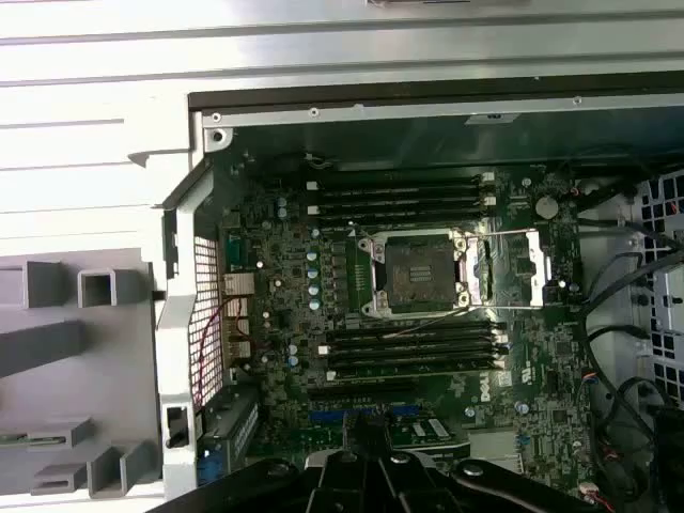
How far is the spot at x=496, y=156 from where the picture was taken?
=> 34.6 centimetres
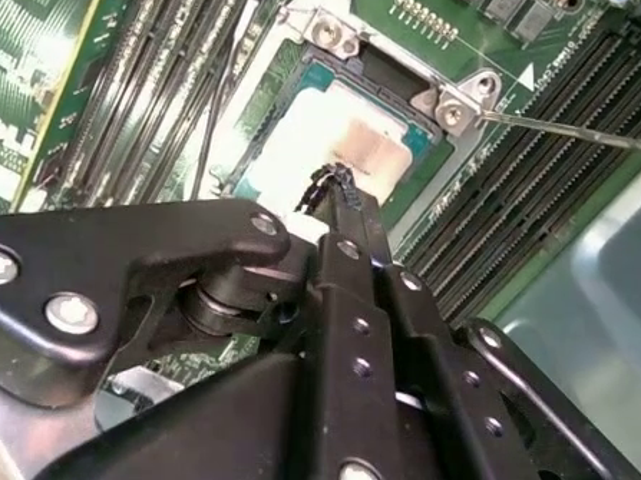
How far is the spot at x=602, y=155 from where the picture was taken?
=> 19.1 centimetres
